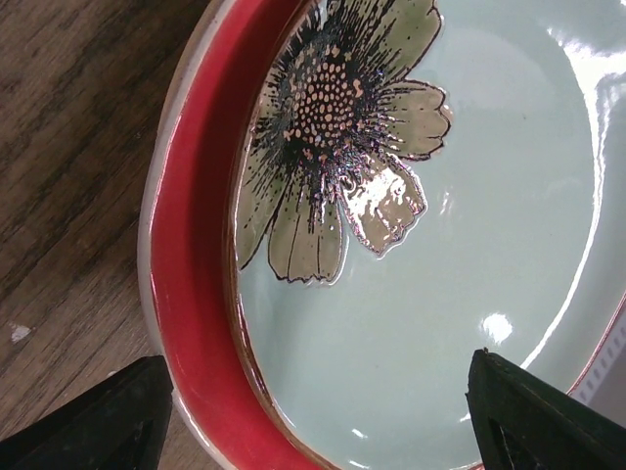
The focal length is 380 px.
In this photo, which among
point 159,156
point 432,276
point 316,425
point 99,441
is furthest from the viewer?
point 432,276

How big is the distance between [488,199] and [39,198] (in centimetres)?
16.6

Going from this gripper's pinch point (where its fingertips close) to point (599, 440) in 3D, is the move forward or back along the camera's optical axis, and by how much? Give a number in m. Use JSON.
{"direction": "back", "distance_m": 0.040}

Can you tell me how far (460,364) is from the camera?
178 mm

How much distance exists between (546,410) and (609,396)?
379 mm

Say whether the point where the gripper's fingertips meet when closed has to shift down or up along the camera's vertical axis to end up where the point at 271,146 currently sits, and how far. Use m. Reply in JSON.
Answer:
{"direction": "up", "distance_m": 0.061}

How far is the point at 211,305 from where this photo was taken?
0.106 metres

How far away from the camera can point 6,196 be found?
104 millimetres

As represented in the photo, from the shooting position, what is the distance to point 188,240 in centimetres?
9.8

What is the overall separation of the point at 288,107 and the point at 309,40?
0.019m

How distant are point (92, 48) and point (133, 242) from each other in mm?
57

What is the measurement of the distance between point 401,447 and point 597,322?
124 millimetres

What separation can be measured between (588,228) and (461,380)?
0.102 metres

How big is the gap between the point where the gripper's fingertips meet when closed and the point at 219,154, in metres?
0.062

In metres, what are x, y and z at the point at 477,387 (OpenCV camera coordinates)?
(0.038, 0.035, 0.090)

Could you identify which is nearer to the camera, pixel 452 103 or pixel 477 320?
pixel 452 103

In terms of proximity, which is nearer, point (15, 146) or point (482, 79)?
point (15, 146)

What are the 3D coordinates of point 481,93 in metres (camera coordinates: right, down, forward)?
(0.065, -0.057, 0.150)

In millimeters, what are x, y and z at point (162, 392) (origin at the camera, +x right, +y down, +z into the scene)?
(-37, 37, 91)

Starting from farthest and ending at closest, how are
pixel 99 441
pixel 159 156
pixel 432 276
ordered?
pixel 432 276 > pixel 159 156 > pixel 99 441

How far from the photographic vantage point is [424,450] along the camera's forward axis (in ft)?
0.528

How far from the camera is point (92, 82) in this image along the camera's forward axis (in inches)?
4.25

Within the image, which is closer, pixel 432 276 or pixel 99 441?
pixel 99 441

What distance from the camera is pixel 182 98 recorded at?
0.286ft

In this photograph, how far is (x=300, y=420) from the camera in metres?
0.135

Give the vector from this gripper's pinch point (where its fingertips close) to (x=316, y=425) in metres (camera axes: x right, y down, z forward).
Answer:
(-0.001, 0.033, 0.044)

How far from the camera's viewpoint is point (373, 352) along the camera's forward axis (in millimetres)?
155
